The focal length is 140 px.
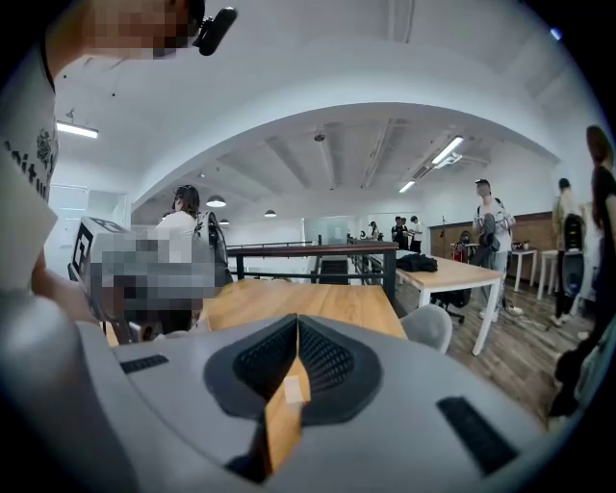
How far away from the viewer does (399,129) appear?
89.97 inches

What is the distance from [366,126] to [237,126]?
2807mm

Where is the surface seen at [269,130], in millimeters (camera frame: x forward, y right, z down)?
(1180, -298, -1132)

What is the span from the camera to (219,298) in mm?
718

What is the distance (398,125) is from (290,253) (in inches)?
129.48

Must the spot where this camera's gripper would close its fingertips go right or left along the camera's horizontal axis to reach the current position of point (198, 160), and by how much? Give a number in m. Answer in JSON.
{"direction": "left", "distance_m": 1.276}

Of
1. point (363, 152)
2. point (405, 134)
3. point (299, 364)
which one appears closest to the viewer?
point (299, 364)

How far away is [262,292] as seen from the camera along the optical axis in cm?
82.0

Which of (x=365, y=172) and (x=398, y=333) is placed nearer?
(x=398, y=333)

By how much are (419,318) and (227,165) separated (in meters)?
4.897

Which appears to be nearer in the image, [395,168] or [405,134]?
[405,134]

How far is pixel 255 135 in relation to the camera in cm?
122.9

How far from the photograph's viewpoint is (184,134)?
1478mm

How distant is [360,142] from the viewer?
304.9 centimetres

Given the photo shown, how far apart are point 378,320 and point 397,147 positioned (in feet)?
14.561

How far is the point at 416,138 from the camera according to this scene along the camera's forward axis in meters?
2.399

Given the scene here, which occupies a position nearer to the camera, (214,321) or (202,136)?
(214,321)

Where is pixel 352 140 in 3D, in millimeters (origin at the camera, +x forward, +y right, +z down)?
(3017, 1315, -2644)

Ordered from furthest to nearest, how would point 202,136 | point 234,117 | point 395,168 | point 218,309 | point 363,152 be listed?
1. point 395,168
2. point 363,152
3. point 202,136
4. point 234,117
5. point 218,309

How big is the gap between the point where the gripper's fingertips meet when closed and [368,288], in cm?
80.1

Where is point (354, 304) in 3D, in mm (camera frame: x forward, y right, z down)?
(590, 241, 255)

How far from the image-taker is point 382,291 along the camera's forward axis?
701 millimetres

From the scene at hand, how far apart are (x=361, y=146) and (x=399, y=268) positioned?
3.591 meters

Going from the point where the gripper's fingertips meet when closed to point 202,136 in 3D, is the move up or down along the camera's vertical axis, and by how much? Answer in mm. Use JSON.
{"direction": "up", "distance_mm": 1420}

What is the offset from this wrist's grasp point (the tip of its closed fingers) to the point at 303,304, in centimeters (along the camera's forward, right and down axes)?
(53.0, 2.5, 21.2)

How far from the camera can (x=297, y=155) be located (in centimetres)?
383.8

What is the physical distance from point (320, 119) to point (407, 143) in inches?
130.84
